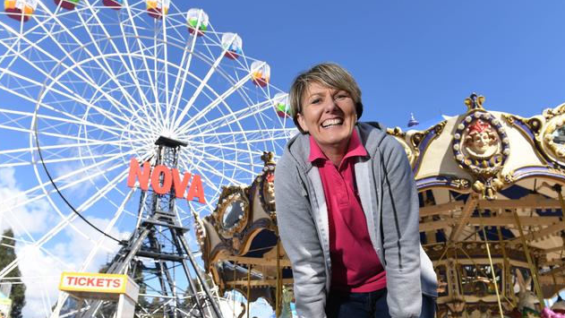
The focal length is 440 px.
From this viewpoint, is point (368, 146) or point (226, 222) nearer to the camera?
point (368, 146)

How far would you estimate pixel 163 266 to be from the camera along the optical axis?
70.7 feet

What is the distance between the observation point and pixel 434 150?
5.22 metres

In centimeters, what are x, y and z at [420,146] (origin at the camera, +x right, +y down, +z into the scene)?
(163, -15, 523)

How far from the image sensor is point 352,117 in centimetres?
173

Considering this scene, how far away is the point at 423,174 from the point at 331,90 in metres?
3.82

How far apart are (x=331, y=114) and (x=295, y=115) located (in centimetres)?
21

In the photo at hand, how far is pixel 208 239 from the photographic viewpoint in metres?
8.50

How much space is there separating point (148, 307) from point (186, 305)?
216 cm

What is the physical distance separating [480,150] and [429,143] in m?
0.56

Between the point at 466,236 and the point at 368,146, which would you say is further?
the point at 466,236

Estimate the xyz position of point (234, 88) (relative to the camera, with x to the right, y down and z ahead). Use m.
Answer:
(-2.43, -3.55, 22.17)

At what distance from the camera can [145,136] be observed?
1989 centimetres

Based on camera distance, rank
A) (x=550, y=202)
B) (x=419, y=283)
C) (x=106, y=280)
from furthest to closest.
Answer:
1. (x=106, y=280)
2. (x=550, y=202)
3. (x=419, y=283)

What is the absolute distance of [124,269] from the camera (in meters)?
17.7

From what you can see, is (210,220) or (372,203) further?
(210,220)

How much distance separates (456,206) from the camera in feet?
22.7

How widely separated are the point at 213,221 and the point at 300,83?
672cm

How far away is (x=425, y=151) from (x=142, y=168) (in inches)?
620

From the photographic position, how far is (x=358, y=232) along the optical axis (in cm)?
168

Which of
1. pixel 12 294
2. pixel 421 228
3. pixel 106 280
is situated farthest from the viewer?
pixel 12 294

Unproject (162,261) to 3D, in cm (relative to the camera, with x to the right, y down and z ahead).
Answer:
(-569, 484, 2088)

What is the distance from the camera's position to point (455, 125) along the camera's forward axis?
5.18m
